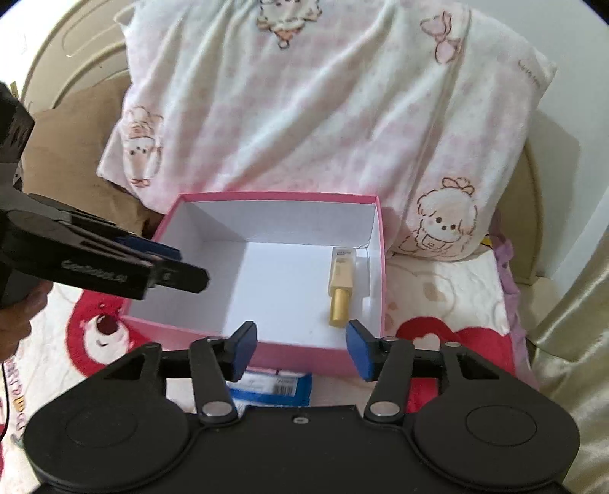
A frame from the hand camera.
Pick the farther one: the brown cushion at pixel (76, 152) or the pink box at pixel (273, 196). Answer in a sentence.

For the brown cushion at pixel (76, 152) versus the pink box at pixel (273, 196), the deeper object is the brown cushion.

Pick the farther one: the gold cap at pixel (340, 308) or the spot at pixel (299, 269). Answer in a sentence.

For the gold cap at pixel (340, 308) versus the spot at pixel (299, 269), the deeper object is the spot at pixel (299, 269).

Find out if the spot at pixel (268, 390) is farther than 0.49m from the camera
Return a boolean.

false

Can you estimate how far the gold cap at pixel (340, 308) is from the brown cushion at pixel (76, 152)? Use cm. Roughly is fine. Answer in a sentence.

Measured in 3D, the distance from the brown cushion at pixel (76, 152) to the gold cap at pixel (340, 308) is 61cm.

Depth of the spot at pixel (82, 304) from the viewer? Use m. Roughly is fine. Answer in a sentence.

From the viewpoint of this photo, the spot at pixel (82, 304) is 0.42m away.

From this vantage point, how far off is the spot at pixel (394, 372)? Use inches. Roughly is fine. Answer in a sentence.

Relative to the camera, the spot at pixel (394, 372) sits at a depth of 3in.

